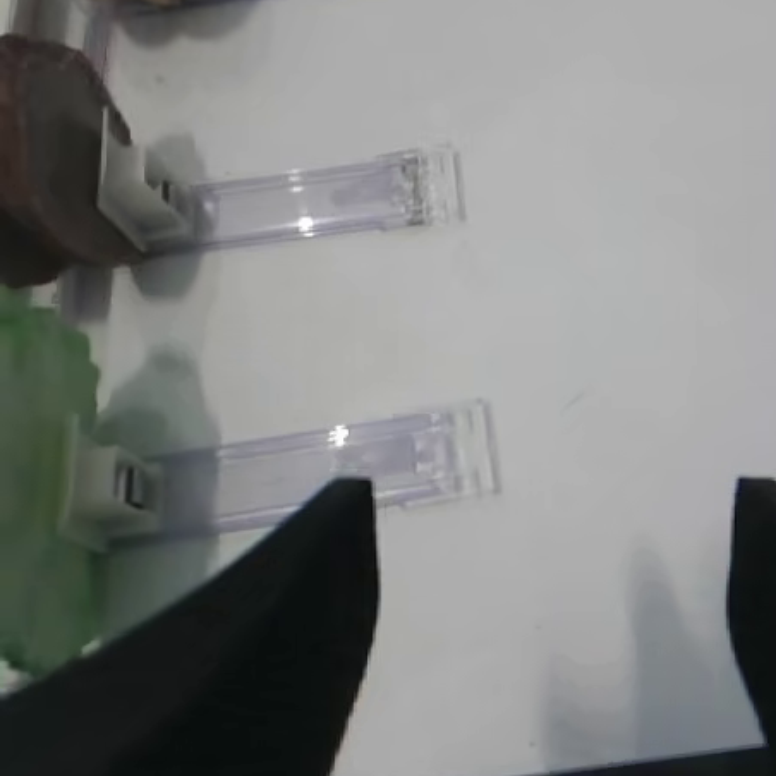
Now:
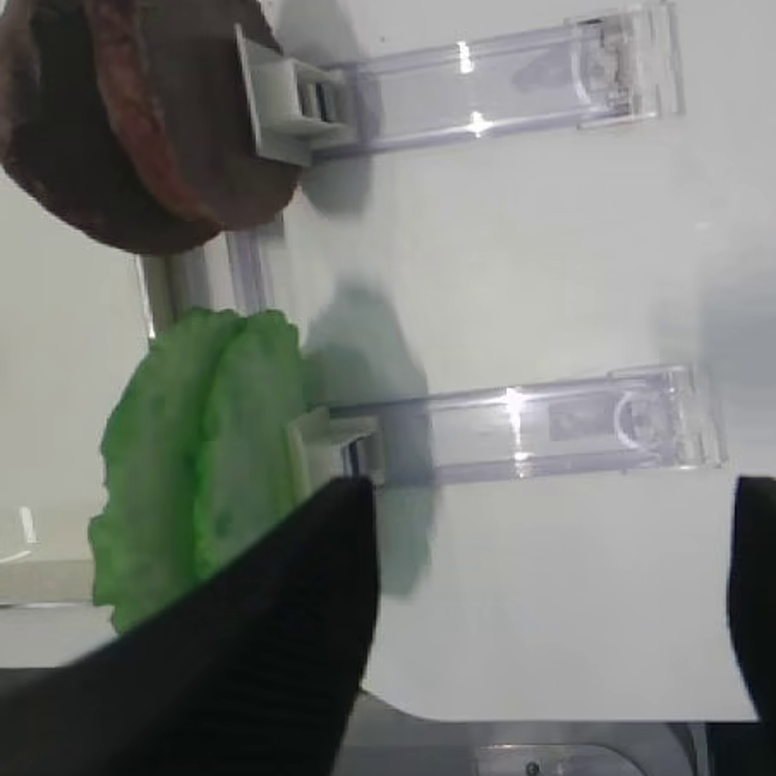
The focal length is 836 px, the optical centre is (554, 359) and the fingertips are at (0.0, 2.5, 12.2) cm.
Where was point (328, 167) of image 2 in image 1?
[161, 261]
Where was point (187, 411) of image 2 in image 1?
out of view
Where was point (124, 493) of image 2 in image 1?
out of view
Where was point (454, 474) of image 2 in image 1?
[231, 523]
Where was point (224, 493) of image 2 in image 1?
out of view
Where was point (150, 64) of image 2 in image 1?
[24, 91]
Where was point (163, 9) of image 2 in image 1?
[48, 72]
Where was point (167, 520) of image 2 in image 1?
out of view
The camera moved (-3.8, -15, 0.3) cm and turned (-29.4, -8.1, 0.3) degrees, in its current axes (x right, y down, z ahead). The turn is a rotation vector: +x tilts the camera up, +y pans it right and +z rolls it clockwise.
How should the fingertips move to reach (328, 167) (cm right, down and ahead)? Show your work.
Match in image 1: (161, 261)
Lens distortion: small
With the camera's turn undone = (161, 261) rotated by (29.4, 8.1, -0.3) degrees = (230, -224)
Shift in y = -224 - 167 = -391 px
Pixels from centre = -224 - 359 = -583 px
Depth = (focal length * move down - pixels from centre * move ahead) / shift = (836 * (-15) - (-583) * 0.3) / (-391) = (-12540 - (-174.9)) / (-391) = -12365.1 / (-391) = 31.6 cm
Right of the camera = (x - centre x) * depth / focal length = (328 - 554) * 31.6 / 836 = -8.5 cm
Down from the camera = (y - centre y) * depth / focal length = (167 - 359) * 31.6 / 836 = -7.3 cm
From the fingertips = (right, down, depth) - fingertips = (-8.5, -7.3, 31.6) - (0.0, 2.5, 12.2) = (-8.5, -9.8, 19.4) cm
Between the fingers? no
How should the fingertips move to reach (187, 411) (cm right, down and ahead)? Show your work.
Match in image 1: out of view, so can't triangulate
Estimated depth ≈ 23.1 cm
Right of the camera = (x - centre x) * depth / focal length = (187 - 554) * 23.1 / 836 = -10.1 cm
Down from the camera = (y - centre y) * depth / focal length = (411 - 359) * 23.1 / 836 = 1.4 cm
From the fingertips = (right, down, depth) - fingertips = (-10.1, 1.4, 23.1) - (0.0, 2.5, 12.2) = (-10.1, -1.1, 10.9) cm
Between the fingers? no
